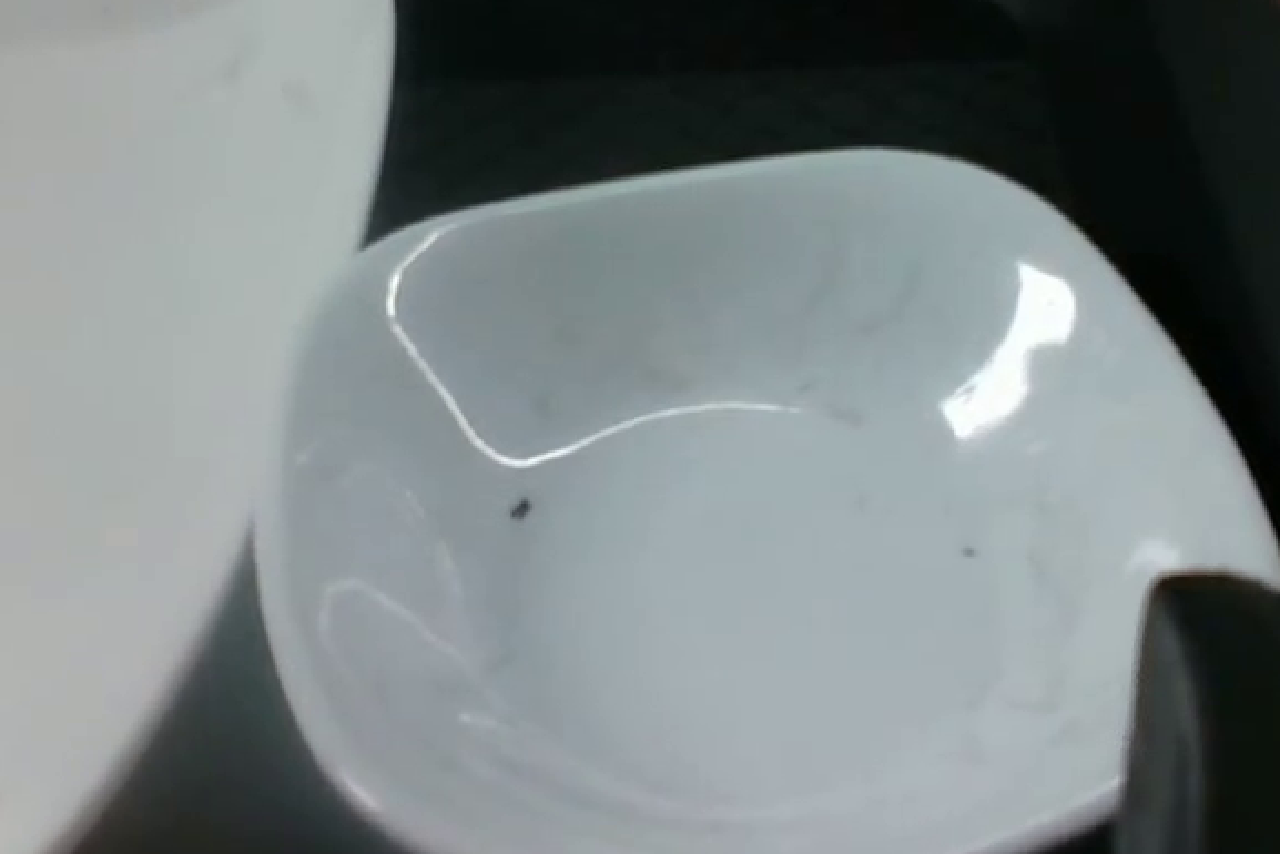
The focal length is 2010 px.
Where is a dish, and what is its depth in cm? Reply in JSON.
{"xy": [757, 473], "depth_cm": 31.1}
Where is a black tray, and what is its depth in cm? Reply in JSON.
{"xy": [628, 41], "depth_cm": 40.5}
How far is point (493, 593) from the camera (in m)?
0.295
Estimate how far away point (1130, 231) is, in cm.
34.2
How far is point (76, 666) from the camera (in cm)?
28.3
